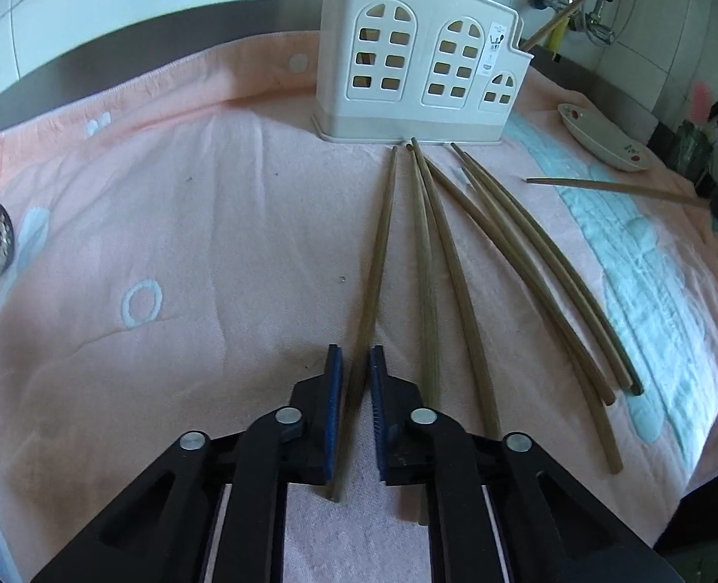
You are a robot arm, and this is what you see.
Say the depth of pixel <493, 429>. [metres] 0.115 m
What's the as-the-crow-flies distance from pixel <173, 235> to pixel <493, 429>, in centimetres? 19.0 cm
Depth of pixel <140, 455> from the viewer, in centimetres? 8.9 cm
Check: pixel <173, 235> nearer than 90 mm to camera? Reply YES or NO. NO
